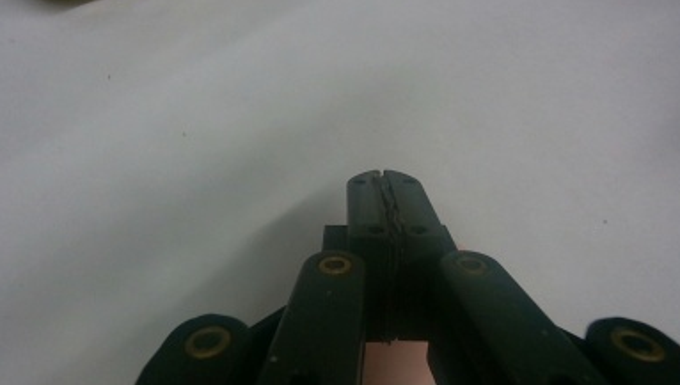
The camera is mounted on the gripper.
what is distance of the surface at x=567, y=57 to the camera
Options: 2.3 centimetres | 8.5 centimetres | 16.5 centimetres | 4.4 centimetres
16.5 centimetres
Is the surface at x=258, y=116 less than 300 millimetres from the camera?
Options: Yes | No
Yes
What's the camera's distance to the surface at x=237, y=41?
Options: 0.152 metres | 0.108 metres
0.152 metres
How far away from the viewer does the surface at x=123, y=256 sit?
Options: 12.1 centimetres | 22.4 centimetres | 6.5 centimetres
12.1 centimetres
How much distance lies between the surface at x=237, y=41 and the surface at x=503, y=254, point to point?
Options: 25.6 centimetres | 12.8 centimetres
12.8 centimetres
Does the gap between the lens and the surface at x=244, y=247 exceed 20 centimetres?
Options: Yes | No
No
